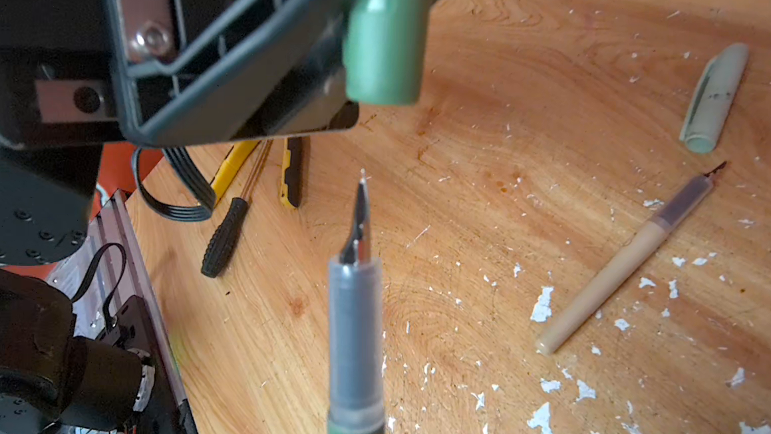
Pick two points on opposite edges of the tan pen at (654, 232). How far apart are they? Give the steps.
Physical span ≈ 12.1 cm
Opposite edges: (540, 352), (716, 167)
Span in the image = √((716 - 540)² + (352 - 167)²) = 255 px
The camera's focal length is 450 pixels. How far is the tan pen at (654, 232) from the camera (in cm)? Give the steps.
Distance from the camera = focal length × physical span / span in the image = 450 × 12.1 / 255 = 21.4 cm
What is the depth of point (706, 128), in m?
0.225
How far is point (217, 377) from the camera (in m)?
0.353
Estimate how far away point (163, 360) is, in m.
0.402
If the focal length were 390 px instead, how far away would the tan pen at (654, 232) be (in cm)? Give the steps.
Distance from the camera = focal length × physical span / span in the image = 390 × 12.1 / 255 = 18.5 cm
